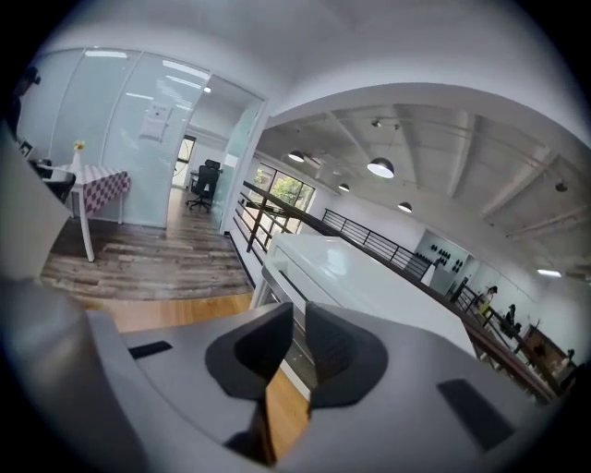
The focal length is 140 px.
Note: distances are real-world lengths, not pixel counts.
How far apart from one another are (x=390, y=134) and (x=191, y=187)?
5.000 m

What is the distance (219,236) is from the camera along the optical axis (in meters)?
2.214

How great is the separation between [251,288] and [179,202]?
2988 millimetres

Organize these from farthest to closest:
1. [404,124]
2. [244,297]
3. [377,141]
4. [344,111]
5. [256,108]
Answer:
[377,141] > [344,111] > [404,124] > [256,108] > [244,297]

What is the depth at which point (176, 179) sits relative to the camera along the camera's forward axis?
142.27 inches

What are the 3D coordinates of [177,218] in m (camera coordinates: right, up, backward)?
(-2.234, 0.302, -2.081)

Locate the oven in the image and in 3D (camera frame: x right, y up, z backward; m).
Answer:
(369,278), at (0.122, -0.076, -0.225)

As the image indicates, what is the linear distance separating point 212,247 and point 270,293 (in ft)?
6.437

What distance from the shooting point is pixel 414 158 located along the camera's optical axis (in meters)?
3.093

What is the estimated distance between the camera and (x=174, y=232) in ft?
5.540

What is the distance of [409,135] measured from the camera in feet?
7.892

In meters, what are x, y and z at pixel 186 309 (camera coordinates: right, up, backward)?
(-0.287, -0.191, -0.274)

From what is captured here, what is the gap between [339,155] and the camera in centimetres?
508.8

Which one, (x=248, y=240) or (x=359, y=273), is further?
(x=248, y=240)

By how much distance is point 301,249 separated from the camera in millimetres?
224

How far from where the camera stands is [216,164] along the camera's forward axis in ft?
8.453

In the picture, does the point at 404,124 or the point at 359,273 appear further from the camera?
the point at 404,124

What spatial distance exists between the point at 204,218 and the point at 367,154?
521.6 cm
